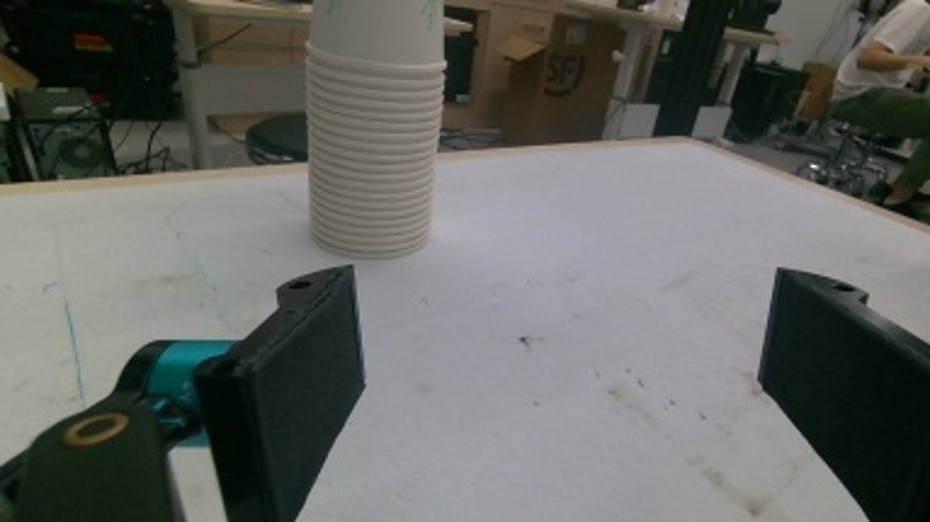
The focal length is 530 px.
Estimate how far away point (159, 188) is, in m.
0.337
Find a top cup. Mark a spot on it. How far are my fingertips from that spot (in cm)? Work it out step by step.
Where the fingertips would meet: pixel (563, 320), depth ≈ 11.2 cm
Top cup: pixel (380, 30), depth ≈ 24.4 cm
Forward = object depth − fingertip depth = 24.4 − 11.2 = 13.2 cm
Right of the fingertips ≈ -7.3 cm
Down from the fingertips ≈ -12.7 cm
Total distance = √(forward² + right² + down²) = √(13.2² + (-7.3)² + (-12.7)²) = 19.7 cm
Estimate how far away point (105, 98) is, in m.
2.159
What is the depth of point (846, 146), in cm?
306.1
